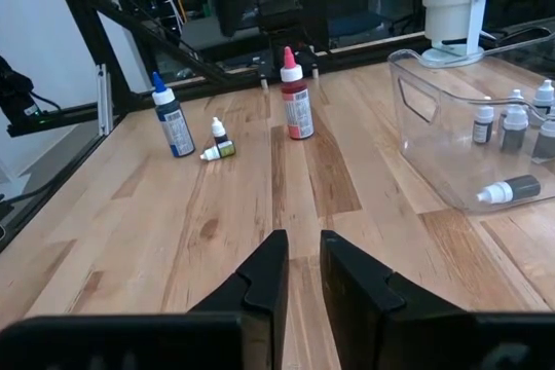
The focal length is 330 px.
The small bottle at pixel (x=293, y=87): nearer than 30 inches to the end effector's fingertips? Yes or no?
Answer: yes
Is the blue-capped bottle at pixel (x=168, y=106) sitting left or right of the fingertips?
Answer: left
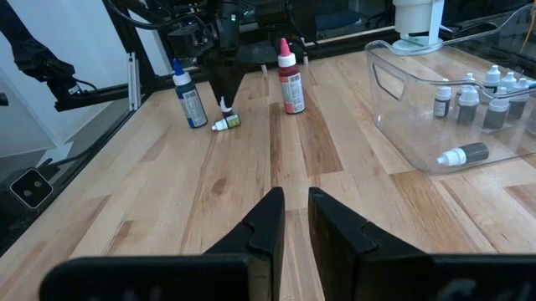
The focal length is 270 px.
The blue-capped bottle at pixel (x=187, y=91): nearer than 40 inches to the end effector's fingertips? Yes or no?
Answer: yes
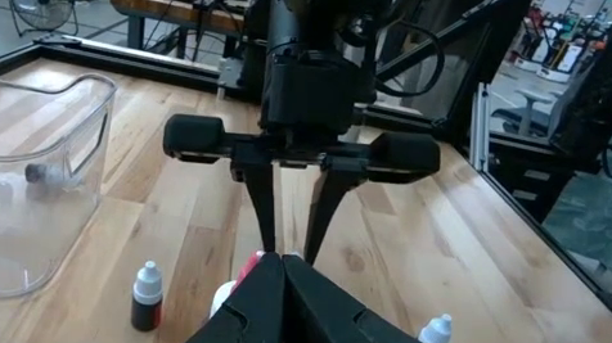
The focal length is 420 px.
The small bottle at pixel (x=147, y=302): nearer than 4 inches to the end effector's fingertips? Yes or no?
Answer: no
